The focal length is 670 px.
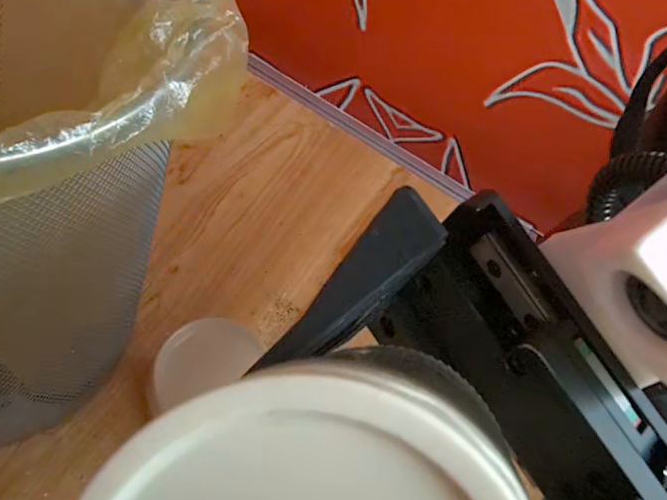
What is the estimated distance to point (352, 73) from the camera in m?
0.827

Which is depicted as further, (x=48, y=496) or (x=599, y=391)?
(x=48, y=496)

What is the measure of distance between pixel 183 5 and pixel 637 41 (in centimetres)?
49.3

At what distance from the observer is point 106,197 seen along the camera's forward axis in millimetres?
339

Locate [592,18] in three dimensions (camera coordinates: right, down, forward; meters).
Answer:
(0.262, -0.217, 0.652)

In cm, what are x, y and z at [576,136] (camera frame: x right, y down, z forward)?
(27.8, -11.9, 73.6)

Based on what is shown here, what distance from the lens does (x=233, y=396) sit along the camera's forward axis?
0.095 m

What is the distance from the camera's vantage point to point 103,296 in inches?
16.45

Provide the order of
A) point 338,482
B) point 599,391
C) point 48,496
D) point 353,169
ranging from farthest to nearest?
point 353,169 → point 48,496 → point 599,391 → point 338,482

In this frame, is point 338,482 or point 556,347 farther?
point 556,347

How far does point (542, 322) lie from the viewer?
21.0 cm

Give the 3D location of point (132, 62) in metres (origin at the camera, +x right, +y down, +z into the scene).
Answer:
(-0.094, -0.084, 0.336)

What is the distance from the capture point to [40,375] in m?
0.444

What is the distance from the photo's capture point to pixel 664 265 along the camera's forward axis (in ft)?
0.417

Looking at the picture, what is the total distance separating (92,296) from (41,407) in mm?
113

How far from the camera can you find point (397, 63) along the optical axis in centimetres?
79.1

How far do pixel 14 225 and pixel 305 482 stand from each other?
10.14 inches

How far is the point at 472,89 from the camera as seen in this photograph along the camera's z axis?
76.5 cm

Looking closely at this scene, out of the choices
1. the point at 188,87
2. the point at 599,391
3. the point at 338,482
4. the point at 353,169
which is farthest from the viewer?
the point at 353,169

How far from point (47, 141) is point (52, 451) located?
279 mm

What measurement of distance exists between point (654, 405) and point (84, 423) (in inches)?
16.03

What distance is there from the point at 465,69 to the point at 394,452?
711 millimetres

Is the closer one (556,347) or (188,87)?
(556,347)
